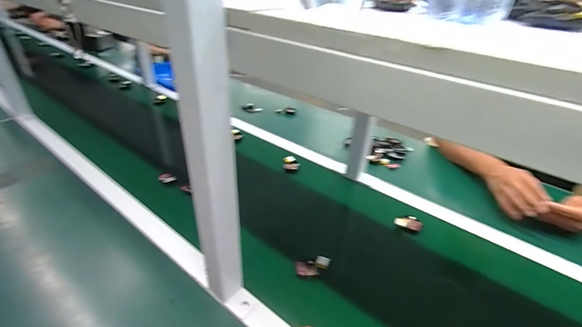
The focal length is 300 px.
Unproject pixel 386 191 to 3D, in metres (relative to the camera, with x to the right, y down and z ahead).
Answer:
(0.241, 0.070, 0.762)

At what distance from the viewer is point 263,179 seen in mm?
678

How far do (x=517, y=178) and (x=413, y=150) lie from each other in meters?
0.281

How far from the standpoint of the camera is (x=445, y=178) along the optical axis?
2.758ft

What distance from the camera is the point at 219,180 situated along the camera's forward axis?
36.9cm

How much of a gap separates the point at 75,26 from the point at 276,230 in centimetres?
156.1

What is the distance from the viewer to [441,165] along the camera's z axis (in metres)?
0.876

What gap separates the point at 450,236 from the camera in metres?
1.093

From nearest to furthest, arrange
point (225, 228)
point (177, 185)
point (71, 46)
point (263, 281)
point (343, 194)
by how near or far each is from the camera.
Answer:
point (225, 228), point (263, 281), point (177, 185), point (343, 194), point (71, 46)

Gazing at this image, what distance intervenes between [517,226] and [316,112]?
679mm

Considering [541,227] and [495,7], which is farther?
[541,227]

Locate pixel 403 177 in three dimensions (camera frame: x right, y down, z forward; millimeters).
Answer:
(306, 39, 822)

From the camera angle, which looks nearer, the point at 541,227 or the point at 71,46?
the point at 541,227

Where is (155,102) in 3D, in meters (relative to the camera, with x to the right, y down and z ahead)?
(-0.502, -0.227, 1.123)

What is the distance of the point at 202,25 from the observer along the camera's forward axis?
26.4 centimetres

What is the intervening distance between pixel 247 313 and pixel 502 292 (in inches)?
25.21

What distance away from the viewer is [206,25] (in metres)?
0.269

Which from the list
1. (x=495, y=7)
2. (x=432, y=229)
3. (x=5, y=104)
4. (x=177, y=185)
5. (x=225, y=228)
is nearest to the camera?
(x=495, y=7)

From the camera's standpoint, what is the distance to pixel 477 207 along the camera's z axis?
77.1 centimetres

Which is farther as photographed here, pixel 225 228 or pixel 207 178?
pixel 225 228

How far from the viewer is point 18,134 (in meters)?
0.986

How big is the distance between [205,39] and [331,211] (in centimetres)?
59.6

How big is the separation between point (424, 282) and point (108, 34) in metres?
1.786
